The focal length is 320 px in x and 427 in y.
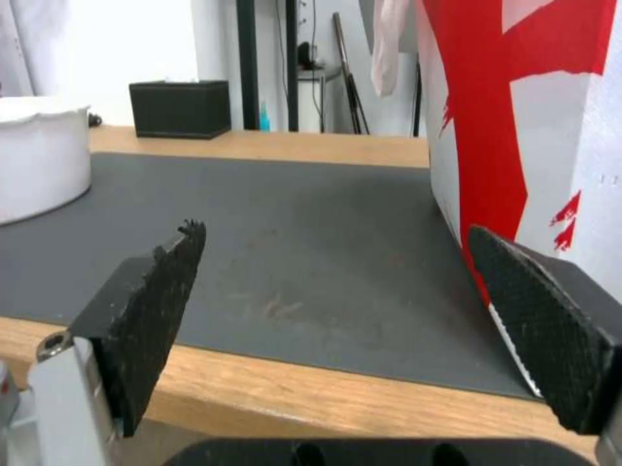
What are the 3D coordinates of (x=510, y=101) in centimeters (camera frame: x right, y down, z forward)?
(11.5, -5.5, 18.0)

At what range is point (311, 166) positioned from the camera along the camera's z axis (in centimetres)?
56.0

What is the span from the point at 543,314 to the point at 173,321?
0.353 feet

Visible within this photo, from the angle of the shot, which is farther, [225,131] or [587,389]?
[225,131]

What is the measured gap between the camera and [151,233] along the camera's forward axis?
35.6cm

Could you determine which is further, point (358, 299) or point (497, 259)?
point (358, 299)

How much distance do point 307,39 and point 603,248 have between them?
2.637 meters

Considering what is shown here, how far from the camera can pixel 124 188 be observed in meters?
0.478

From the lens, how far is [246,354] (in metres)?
0.218

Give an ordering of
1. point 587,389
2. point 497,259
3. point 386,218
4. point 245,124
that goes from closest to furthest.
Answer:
point 587,389 → point 497,259 → point 386,218 → point 245,124

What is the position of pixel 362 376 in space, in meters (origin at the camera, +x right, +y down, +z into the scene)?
(0.034, 0.072, 0.204)

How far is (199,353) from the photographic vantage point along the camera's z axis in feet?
0.722

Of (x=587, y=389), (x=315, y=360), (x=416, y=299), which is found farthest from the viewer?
(x=416, y=299)

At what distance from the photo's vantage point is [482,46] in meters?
0.191

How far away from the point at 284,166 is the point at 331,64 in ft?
8.142

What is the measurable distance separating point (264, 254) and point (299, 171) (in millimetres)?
234

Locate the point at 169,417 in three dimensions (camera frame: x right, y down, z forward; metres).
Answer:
(-0.092, 0.092, 0.203)

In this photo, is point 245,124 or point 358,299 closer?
point 358,299

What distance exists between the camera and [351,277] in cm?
28.6

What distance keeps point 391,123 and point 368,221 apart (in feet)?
8.846

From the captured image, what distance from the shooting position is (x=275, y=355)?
21.7 cm

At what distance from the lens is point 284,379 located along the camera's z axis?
0.668ft

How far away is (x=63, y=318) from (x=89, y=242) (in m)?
0.113
